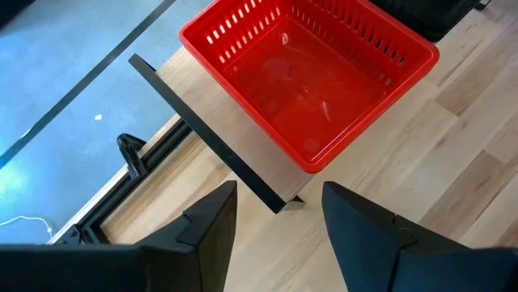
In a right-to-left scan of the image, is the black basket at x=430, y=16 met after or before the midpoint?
Before
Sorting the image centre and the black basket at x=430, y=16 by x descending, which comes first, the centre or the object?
The object
